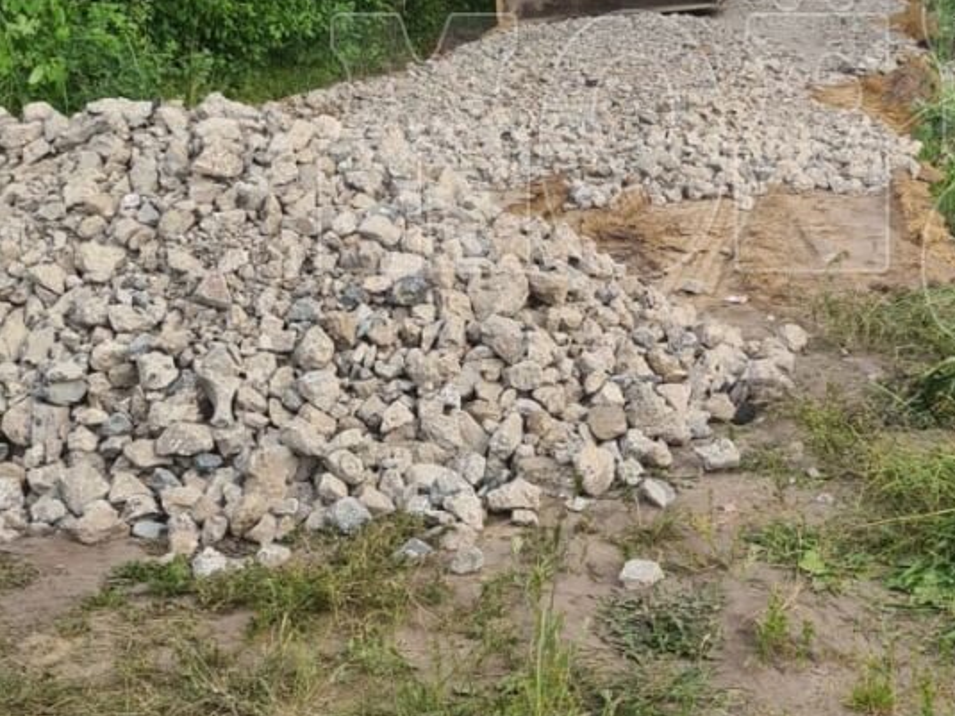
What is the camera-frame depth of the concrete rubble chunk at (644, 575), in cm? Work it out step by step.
Edge pixels: (618, 574), (664, 574)
Physical span across the view ≈ 13.3 cm
Span in pixels = 664 − 618 = 46 px
Focal length ≈ 1480 px
Depth = focal length × physical span / span in pixels = 1480 × 13.3 / 46 = 427.9 cm
